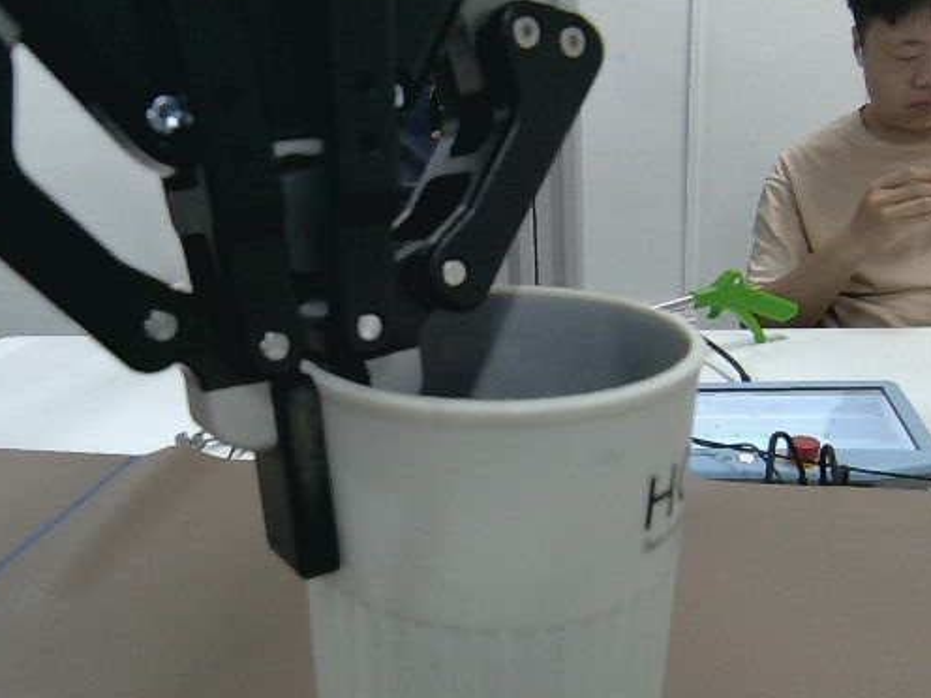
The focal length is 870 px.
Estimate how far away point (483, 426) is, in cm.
13.2
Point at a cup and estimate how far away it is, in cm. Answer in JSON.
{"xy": [509, 458], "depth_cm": 13.4}
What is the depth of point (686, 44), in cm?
223.1
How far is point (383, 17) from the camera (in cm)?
13.3
